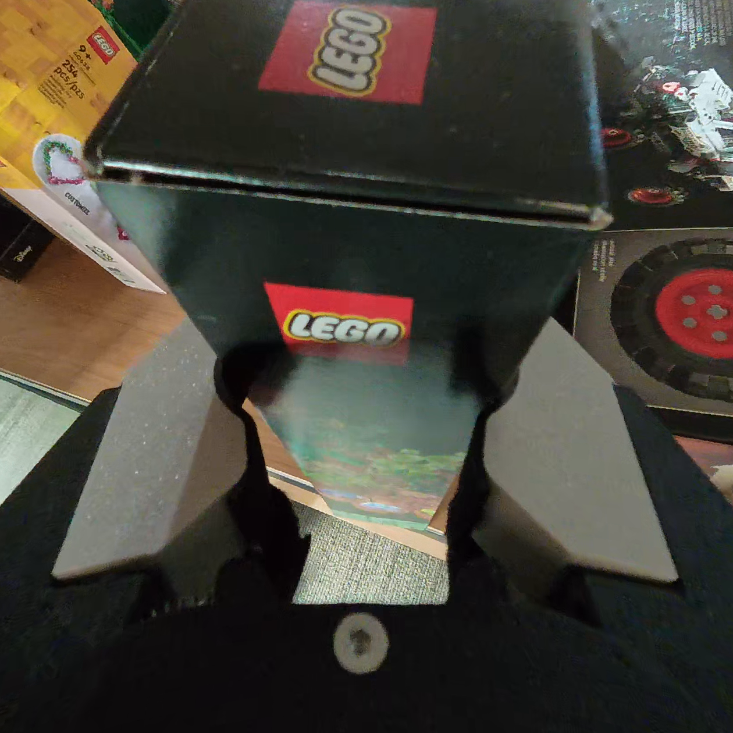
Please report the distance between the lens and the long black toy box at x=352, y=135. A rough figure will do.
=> Approximately 5 cm.
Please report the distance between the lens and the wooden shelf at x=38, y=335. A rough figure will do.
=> Approximately 49 cm.
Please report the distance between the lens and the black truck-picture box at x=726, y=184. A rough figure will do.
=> Approximately 15 cm.
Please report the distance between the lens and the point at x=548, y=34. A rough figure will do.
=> Approximately 6 cm.
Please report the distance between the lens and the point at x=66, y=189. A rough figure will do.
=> Approximately 35 cm.
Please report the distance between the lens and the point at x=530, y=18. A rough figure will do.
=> Approximately 6 cm.
